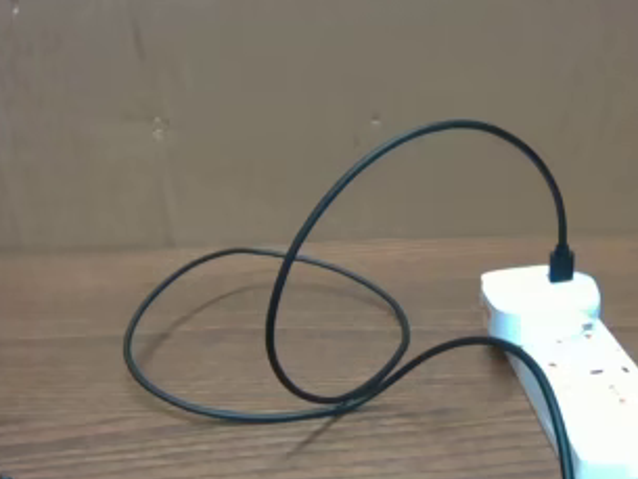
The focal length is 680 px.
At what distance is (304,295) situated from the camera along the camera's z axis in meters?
0.54

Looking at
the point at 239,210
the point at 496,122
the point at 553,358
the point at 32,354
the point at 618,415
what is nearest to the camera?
the point at 618,415

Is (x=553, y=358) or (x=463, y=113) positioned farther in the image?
(x=463, y=113)

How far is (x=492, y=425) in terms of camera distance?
1.237ft

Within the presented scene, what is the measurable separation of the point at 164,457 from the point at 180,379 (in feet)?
0.24

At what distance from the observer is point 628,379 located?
0.36m

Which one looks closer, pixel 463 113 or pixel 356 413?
pixel 356 413

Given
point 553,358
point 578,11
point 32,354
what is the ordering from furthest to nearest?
point 578,11, point 32,354, point 553,358

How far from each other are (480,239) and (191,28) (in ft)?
1.01

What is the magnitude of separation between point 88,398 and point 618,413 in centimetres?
31.3

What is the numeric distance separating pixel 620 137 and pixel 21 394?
0.51m

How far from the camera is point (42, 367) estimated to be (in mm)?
467

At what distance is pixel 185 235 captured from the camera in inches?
25.38

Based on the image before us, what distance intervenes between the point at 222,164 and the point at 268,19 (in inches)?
5.17

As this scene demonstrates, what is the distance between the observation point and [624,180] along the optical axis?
0.60 meters

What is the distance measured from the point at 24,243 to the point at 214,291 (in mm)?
226

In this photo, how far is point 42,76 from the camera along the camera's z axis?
1.949ft

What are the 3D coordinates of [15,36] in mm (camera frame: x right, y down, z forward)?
(-252, -169, 583)

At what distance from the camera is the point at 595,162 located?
1.938 ft

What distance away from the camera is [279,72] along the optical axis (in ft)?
1.90

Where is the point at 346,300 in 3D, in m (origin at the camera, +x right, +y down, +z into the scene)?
(0.022, 0.047, 0.526)

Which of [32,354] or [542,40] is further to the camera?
[542,40]

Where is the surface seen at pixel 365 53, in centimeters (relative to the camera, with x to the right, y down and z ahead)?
(3.9, -15.4, 56.7)
